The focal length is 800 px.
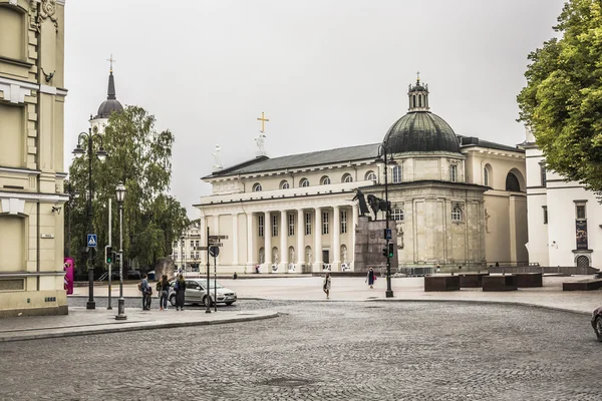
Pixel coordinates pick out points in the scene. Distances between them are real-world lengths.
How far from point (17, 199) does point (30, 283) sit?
2915 millimetres

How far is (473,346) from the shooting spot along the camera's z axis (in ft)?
56.9

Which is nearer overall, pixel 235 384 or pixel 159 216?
pixel 235 384

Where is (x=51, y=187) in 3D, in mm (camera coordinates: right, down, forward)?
(-8871, -446, 28547)

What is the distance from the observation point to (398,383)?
12.4 metres

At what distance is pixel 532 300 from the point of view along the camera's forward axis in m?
34.0

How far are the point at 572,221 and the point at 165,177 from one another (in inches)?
1550

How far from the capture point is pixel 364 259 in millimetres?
66000

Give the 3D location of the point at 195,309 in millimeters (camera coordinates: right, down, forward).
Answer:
(-4593, 4723, 34812)

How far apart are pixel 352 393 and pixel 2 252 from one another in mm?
18606

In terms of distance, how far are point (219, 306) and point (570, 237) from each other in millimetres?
51244

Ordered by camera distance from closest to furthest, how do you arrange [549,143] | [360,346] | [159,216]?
1. [360,346]
2. [549,143]
3. [159,216]

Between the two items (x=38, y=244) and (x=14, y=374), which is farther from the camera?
(x=38, y=244)

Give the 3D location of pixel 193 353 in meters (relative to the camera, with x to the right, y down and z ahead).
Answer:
(-2.28, 3.24, 16.97)

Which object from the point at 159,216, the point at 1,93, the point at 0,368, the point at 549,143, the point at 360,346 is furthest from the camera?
the point at 159,216

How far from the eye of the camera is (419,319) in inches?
1005

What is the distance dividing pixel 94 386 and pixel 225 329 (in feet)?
36.6

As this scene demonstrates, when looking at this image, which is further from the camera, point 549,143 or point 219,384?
point 549,143

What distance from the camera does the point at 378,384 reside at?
1234 centimetres

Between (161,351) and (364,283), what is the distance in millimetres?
44029

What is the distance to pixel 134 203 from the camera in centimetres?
6738

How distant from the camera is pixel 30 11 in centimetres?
2845

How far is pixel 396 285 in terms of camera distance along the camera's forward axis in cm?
5606
